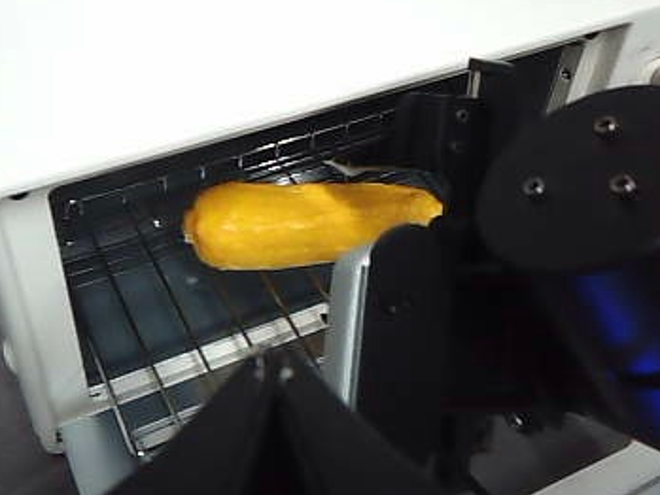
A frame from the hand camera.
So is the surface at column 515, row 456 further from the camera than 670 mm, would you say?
No
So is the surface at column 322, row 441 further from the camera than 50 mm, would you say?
Yes
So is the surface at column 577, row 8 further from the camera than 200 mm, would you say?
Yes
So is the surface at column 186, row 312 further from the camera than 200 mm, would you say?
Yes
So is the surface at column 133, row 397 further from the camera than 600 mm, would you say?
No
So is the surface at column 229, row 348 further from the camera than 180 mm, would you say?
Yes
